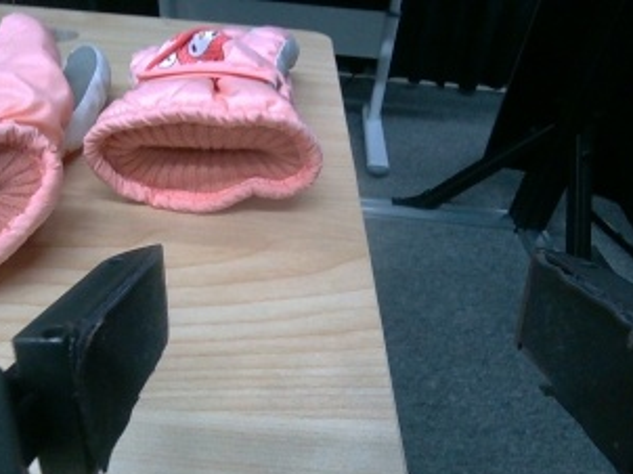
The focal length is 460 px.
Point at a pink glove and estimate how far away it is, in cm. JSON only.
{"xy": [200, 143], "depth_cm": 19.2}
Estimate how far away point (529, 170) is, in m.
1.219
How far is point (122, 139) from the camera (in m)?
0.189
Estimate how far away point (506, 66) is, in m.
2.061
